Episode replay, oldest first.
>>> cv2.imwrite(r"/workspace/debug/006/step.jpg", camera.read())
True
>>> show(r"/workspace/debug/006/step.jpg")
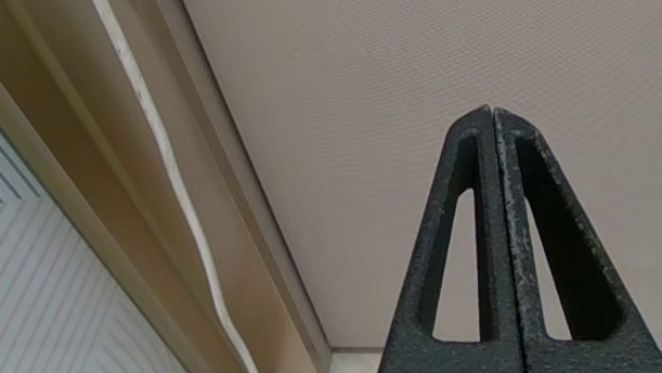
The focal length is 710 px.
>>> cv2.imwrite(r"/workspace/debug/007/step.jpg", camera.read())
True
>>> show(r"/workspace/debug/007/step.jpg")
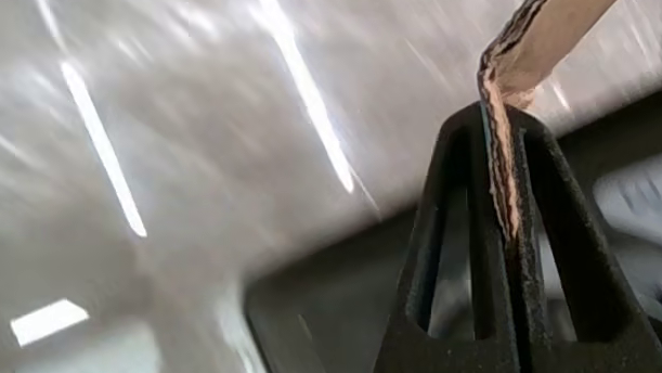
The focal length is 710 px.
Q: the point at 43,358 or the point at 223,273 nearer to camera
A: The point at 43,358
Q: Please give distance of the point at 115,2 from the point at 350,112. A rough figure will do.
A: 109 mm
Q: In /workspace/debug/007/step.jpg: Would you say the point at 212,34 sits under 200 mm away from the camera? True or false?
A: False
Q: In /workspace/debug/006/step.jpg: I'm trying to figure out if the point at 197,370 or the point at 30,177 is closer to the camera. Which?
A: The point at 30,177
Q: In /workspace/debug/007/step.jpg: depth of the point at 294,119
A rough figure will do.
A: 294 mm
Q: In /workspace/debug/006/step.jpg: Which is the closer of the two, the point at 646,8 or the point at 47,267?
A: The point at 646,8
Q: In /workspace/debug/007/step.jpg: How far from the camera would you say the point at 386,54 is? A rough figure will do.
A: 354 mm
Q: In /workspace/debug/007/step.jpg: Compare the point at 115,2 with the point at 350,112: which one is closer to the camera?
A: The point at 115,2
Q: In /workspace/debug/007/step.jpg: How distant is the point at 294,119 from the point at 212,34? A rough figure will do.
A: 46 mm
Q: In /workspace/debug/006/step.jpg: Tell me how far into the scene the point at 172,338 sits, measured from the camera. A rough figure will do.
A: 647 mm
